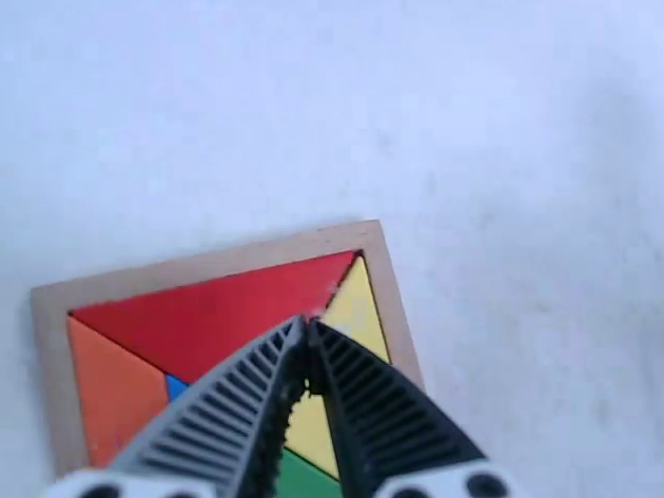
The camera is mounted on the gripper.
### What depth does the camera see the spot at pixel (161, 338) at?
[A] 0.159 m
[B] 0.072 m
[A]

### What distance separates the spot at pixel (401, 184) from the camera?
[A] 0.116 m
[B] 0.071 m
[C] 0.187 m
[C]

### Roughly how far is the spot at pixel (161, 338) from the spot at pixel (467, 202) in the actual scene?
[A] 0.064 m
[B] 0.033 m
[C] 0.125 m
[C]

### How far does the camera sit from the spot at pixel (452, 51)?
[A] 0.115 m
[B] 0.203 m
[C] 0.066 m
[D] 0.037 m
[B]

### Which is the closer of the two, the spot at pixel (97, 238) or the spot at pixel (467, 202)?
[A] the spot at pixel (97, 238)
[B] the spot at pixel (467, 202)
[A]

### How far away from the viewer does the spot at pixel (396, 454) sit?
[A] 0.083 m
[B] 0.138 m
[C] 0.031 m
[D] 0.051 m
[A]

### From the viewpoint of this shot, is the spot at pixel (605, 468) under 0.075 m away?
[A] Yes
[B] No
[B]

